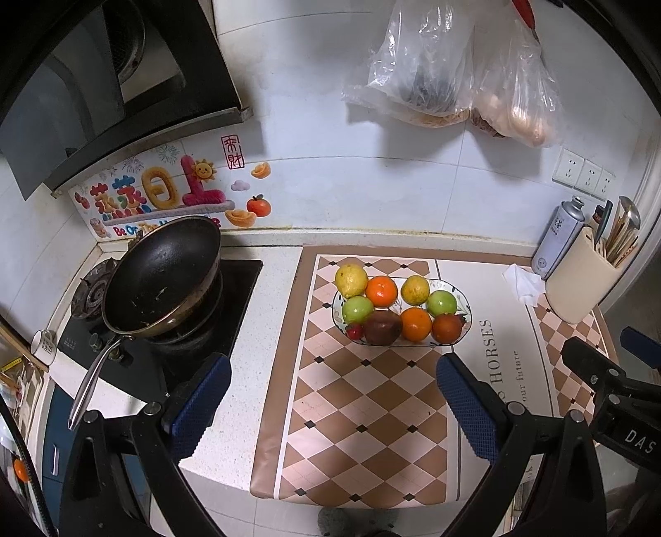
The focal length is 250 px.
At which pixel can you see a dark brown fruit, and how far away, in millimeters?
(383,327), 390 millimeters

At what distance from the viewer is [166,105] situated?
0.944 feet

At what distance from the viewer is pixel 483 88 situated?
0.26m

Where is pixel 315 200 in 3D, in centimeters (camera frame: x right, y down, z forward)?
(-3.8, -17.8, 54.6)

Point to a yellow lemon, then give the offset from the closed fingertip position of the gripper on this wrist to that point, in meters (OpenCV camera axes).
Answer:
[350,280], offset (0.032, -0.035, 0.322)

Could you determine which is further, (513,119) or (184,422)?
(513,119)

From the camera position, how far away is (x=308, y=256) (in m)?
0.61

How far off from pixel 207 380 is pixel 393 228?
55.9 centimetres

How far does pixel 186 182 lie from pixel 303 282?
0.39m

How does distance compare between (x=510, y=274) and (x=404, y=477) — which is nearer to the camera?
(x=404, y=477)

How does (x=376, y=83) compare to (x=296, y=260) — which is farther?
(x=296, y=260)

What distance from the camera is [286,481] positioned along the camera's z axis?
294 millimetres

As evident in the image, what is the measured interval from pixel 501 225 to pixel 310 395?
58.7 centimetres

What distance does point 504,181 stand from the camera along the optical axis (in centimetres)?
43.5

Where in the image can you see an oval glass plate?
[463,302]

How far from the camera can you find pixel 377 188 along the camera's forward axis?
506mm

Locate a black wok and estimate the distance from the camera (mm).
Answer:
(161, 275), 500 mm

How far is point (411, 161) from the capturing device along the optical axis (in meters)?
0.45

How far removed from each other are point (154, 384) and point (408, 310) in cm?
52.4

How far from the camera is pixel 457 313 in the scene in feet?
1.52

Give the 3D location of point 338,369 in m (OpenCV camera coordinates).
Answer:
(0.009, 0.155, 0.421)
